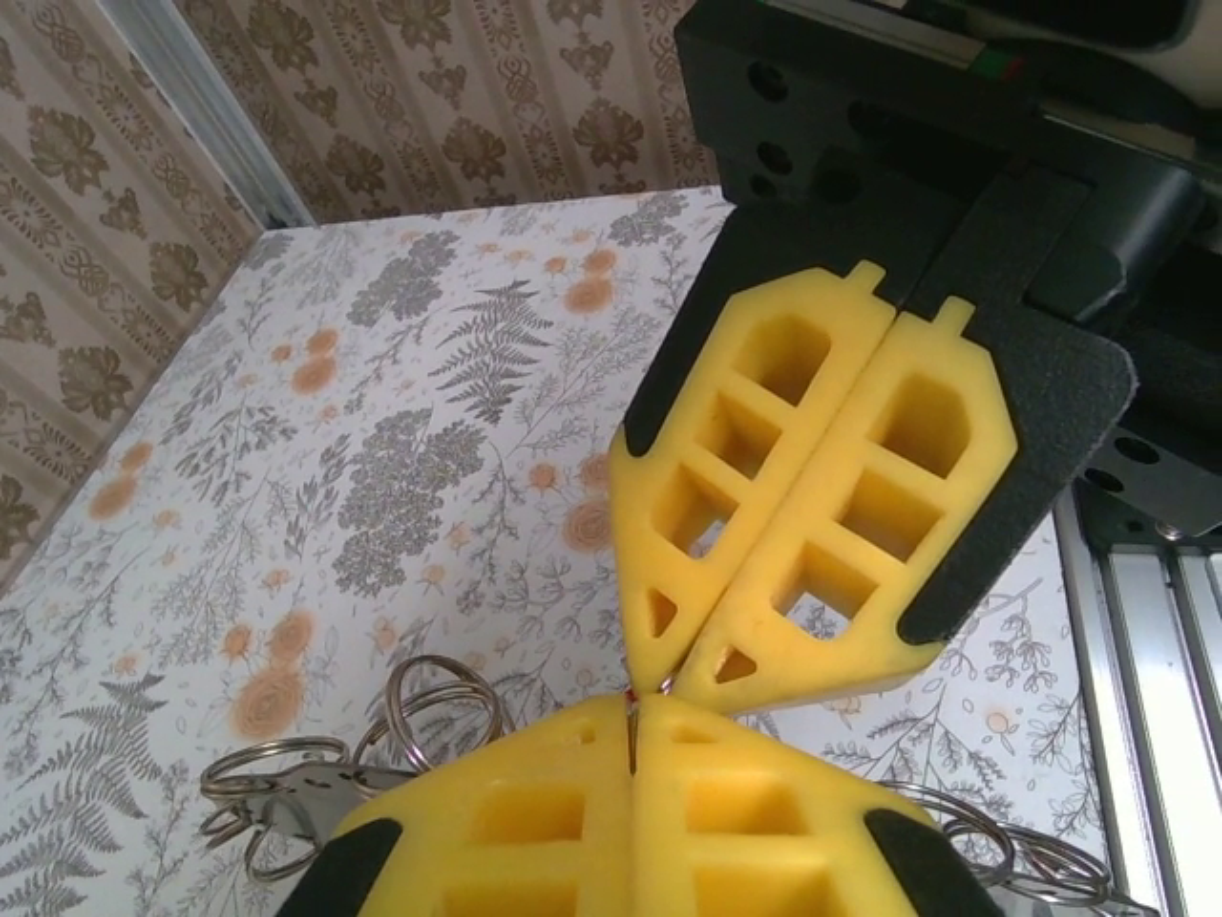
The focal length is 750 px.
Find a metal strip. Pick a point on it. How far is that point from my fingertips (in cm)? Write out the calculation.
Where the fingertips would meet: at (631, 732), depth ≈ 9.4 cm
Metal strip: at (243, 157), depth ≈ 78.2 cm
Ahead = object depth - fingertip depth = 78.2 - 9.4 = 68.8 cm
Right of the fingertips ≈ -39.8 cm
Down from the fingertips ≈ -35.5 cm
Distance = sqrt(ahead^2 + right^2 + down^2) = sqrt(68.8^2 + (-39.8)^2 + (-35.5)^2) = 87.1 cm
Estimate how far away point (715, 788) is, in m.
0.072
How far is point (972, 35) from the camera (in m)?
0.100
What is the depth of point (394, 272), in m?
0.683
